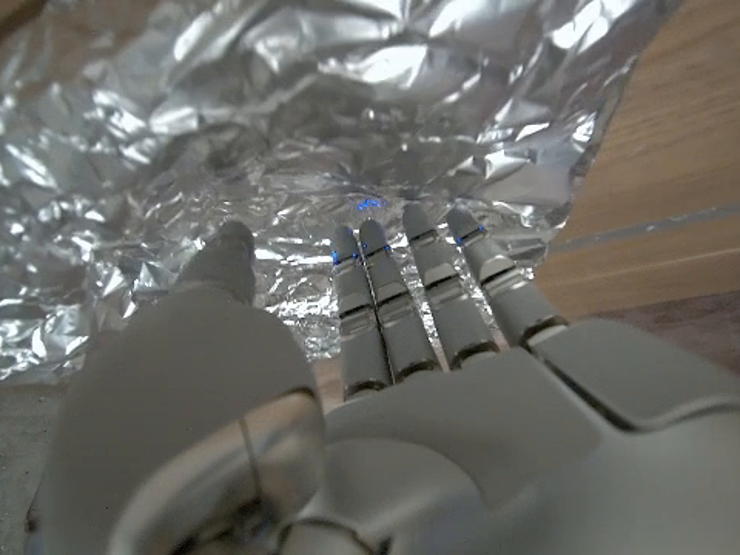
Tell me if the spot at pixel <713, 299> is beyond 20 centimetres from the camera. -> yep
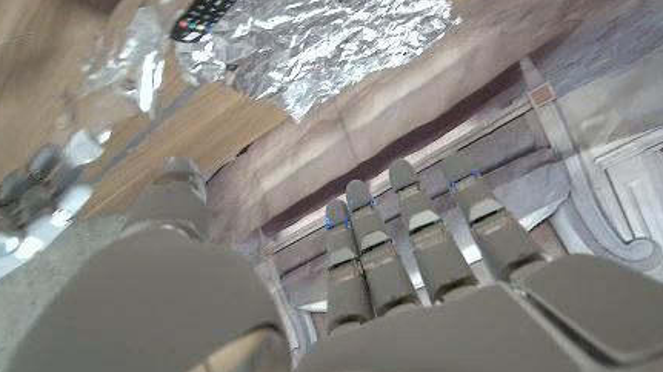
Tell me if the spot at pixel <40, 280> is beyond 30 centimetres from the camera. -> yep
